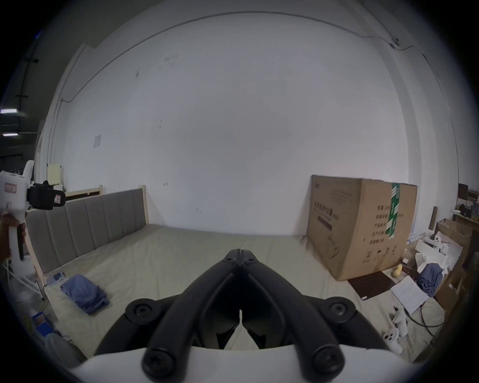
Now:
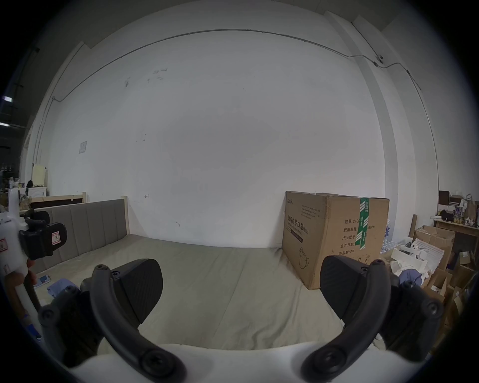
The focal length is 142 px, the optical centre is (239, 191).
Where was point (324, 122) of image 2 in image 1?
[347, 104]
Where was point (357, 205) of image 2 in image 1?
[389, 191]
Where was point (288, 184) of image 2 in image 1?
[313, 168]
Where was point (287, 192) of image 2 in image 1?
[313, 176]
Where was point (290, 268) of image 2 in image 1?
[316, 257]
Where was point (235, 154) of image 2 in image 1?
[257, 137]
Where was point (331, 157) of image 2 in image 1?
[356, 140]
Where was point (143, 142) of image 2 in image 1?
[159, 130]
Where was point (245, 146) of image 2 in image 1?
[267, 128]
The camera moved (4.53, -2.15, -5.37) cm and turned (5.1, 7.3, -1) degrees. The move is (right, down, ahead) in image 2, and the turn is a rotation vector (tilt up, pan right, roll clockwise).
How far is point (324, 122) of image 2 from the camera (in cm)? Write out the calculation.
Same point in image 1: (347, 104)
Lens distortion: too large to triangulate
Depth by eye ≈ 112.9 cm
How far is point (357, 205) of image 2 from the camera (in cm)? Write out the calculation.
Same point in image 1: (389, 191)
Lens distortion: too large to triangulate
Depth by eye ≈ 54.2 cm
